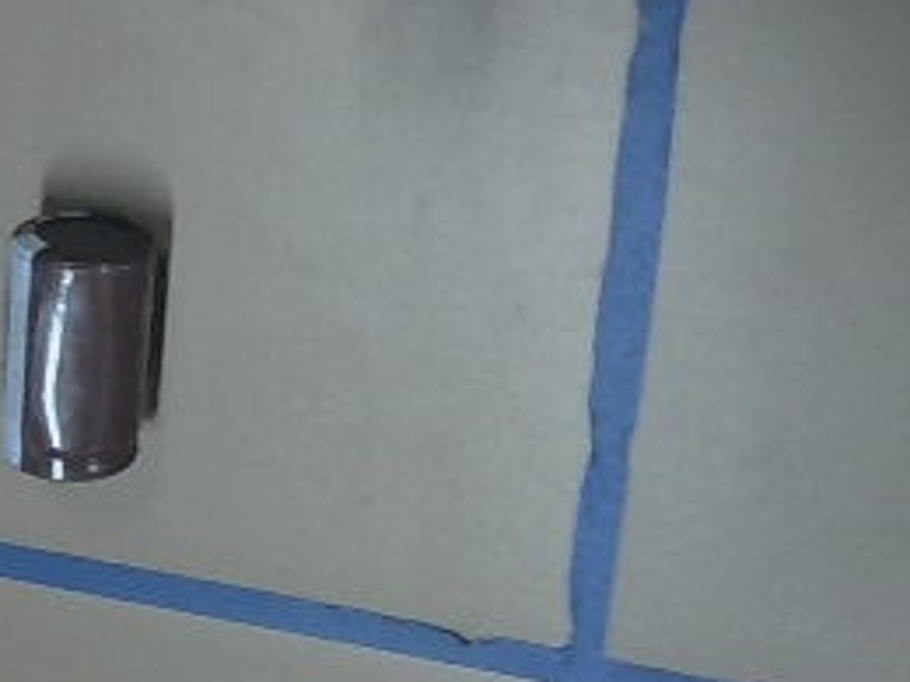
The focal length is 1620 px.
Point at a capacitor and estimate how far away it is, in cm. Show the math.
Position in the image: (85, 267)
Opposite edges: (73, 481), (84, 216)
Apparent size = √((84 - 73)² + (481 - 216)²) = 265 px
Physical size ≈ 5.6 cm
Distance from the camera = focal length × physical size / apparent size = 1620 × 5.6 / 265 = 34.2 cm
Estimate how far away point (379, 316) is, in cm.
34.4
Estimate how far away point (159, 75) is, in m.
0.336
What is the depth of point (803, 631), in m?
0.347
